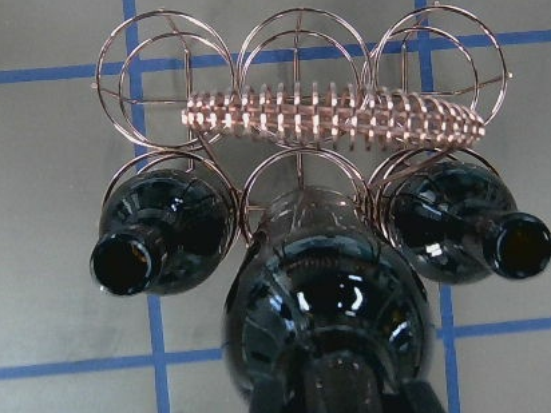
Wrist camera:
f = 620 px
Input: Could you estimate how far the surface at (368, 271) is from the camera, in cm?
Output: 19.1 cm.
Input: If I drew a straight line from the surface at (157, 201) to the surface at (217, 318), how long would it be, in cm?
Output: 21.0 cm.
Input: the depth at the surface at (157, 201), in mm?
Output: 320 mm.
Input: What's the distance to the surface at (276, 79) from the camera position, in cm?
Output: 49.5 cm.
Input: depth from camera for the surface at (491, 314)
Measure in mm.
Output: 505 mm.
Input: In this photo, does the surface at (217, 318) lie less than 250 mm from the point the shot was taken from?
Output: Nope.
